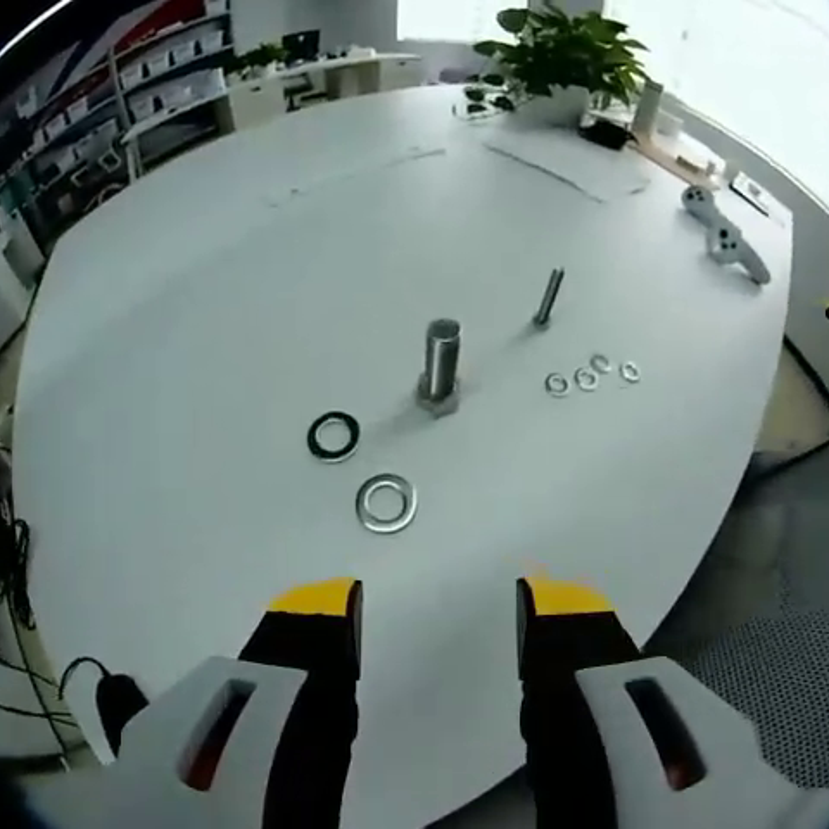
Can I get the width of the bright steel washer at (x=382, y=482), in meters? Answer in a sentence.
The bright steel washer at (x=382, y=482) is approximately 0.036 m in width.
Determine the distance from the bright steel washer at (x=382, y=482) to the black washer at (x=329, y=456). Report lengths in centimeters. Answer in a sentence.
Measured point to point, the bright steel washer at (x=382, y=482) and the black washer at (x=329, y=456) are 3.8 cm apart.
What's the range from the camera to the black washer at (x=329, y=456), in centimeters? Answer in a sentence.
Relative to the camera, the black washer at (x=329, y=456) sits at a depth of 22.4 cm.
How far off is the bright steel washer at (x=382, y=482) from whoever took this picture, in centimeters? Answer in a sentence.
The distance from the camera to the bright steel washer at (x=382, y=482) is 21.8 cm.
